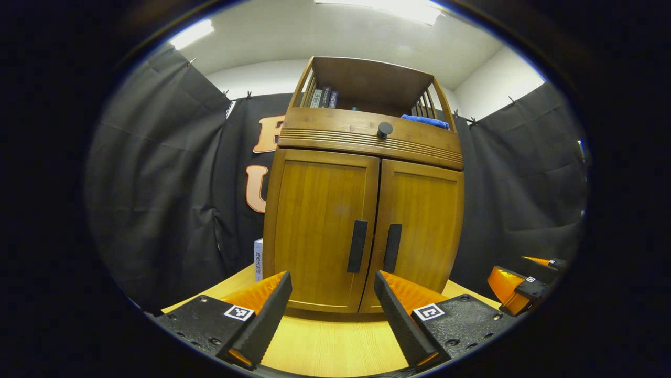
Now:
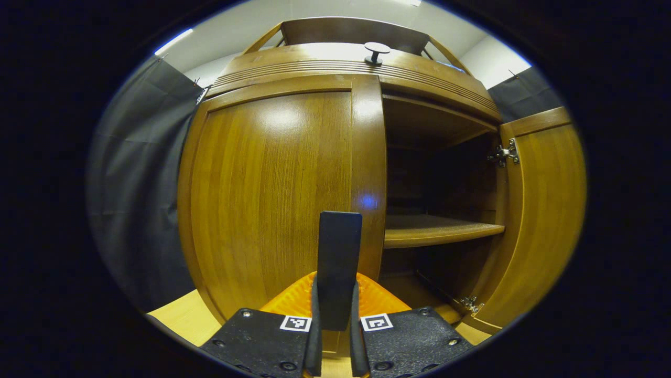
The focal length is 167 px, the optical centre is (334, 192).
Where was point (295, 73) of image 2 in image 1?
[338, 144]
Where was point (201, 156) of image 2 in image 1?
[284, 187]
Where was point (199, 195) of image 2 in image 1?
[284, 209]
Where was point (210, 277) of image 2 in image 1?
[280, 255]
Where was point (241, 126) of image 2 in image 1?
[312, 176]
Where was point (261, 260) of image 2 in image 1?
[319, 242]
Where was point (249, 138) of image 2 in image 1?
[317, 183]
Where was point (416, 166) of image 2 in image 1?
hidden
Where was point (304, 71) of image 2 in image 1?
[343, 142]
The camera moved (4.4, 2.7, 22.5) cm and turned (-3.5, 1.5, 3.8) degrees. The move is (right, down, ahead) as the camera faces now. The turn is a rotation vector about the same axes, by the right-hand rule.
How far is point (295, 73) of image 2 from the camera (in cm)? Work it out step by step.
Match in image 1: (338, 144)
Lens distortion: too large to triangulate
Depth ≈ 17.6 cm
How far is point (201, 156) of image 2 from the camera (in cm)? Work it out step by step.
Match in image 1: (284, 187)
Lens distortion: too large to triangulate
Depth ≈ 16.5 cm
